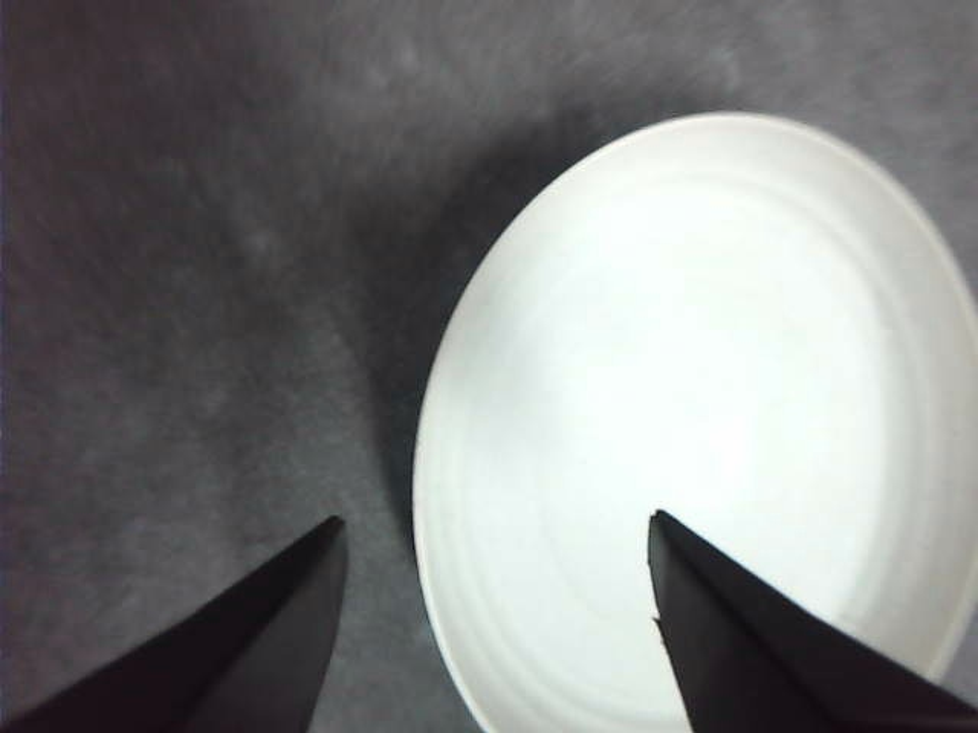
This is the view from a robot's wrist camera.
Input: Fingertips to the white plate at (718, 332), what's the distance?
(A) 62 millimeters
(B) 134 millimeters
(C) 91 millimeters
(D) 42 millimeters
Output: B
